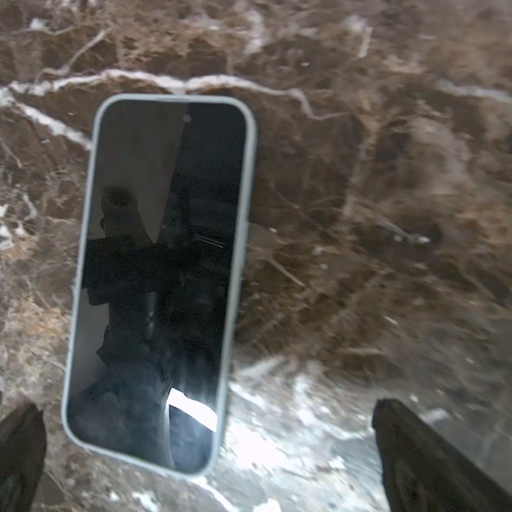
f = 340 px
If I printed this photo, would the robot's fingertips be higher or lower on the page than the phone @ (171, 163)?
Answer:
In the photo, the robot's fingertips appear lower than the phone @ (171, 163).
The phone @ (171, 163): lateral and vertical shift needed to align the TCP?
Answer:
You'd go 1.7 cm left and 4.5 cm up.
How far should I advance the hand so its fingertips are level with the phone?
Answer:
It's 8.1 cm.
